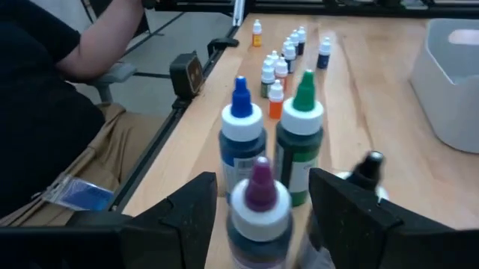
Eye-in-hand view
Sorting objects by depth in ascending order, with depth measured from the camera, which comes first, the green-tipped bottle at pixel column 300, row 125 or the food coloring bottle at pixel column 260, row 217?
The food coloring bottle.
Reading the image line by line, starting at the top like a page of text, which of the food coloring bottle at pixel column 260, row 217 or the blue-tipped bottle at pixel column 242, row 135 comes earlier?
The blue-tipped bottle.
Towing the food coloring bottle at pixel column 260, row 217 and the blue-tipped bottle at pixel column 242, row 135 away from the lens together, is the food coloring bottle at pixel column 260, row 217 the trailing one?
Yes.
